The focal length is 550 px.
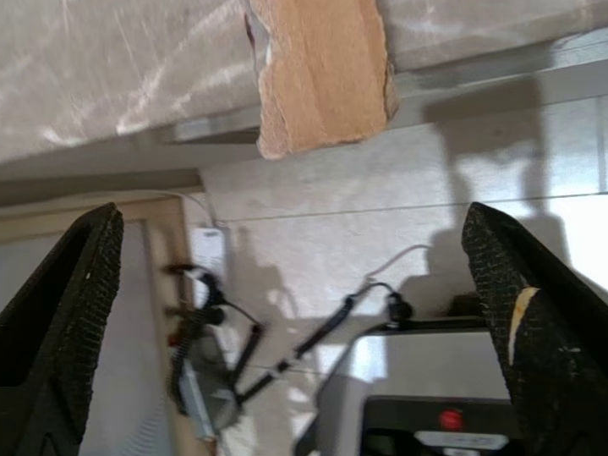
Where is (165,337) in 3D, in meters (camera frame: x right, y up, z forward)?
(-0.322, -0.254, 1.234)

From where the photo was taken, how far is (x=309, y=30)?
11.1 cm

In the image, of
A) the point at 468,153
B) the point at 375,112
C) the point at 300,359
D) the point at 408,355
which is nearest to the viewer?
the point at 375,112

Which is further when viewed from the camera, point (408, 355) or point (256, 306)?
point (256, 306)

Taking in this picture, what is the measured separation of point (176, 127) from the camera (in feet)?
0.471

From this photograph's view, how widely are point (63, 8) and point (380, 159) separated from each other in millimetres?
906

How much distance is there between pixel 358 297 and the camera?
108.3 centimetres

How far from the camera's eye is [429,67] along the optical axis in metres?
0.104

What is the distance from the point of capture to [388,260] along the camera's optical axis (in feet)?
3.466

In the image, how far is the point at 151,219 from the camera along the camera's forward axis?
1.206 meters

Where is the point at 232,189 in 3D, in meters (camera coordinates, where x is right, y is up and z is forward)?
(-0.162, 0.086, 1.204)

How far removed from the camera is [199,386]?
1.170 meters

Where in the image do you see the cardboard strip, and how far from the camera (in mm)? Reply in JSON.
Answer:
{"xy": [318, 41], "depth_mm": 110}

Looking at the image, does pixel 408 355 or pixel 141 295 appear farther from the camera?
pixel 141 295

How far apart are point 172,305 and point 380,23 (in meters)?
1.217

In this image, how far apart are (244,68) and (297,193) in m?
1.005

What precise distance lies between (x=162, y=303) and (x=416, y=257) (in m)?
0.580

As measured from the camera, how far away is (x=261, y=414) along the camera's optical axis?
125.9 cm
